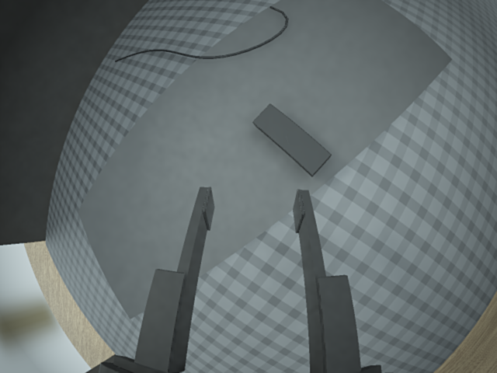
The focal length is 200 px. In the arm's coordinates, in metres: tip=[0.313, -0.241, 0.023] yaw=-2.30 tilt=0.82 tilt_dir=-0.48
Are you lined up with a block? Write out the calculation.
Block: at (292, 139)
Where the gripper would land if it went straight down: (270, 197)
Offset right in the image ≈ 0.023 m
Offset up in the image ≈ 0.055 m
Image right, in the arm's axes = (cos(yaw), sin(yaw)) = (cos(-2.30), sin(-2.30)) = (-0.666, -0.746)
Image up, in the arm's axes = (-sin(yaw), cos(yaw)) = (0.746, -0.666)
Move = offset right × image right + offset up × image up = 0.023 × (-0.666, -0.746) + 0.055 × (0.746, -0.666) = (0.026, -0.054) m
New position = tip + move = (0.313, -0.241) + (0.026, -0.054) = (0.339, -0.295) m
Length of the move = √(0.026² + (-0.054)²) = 0.060 m
Lined up (within 0.02 m)? 0.060 ≥ 0.02, so no
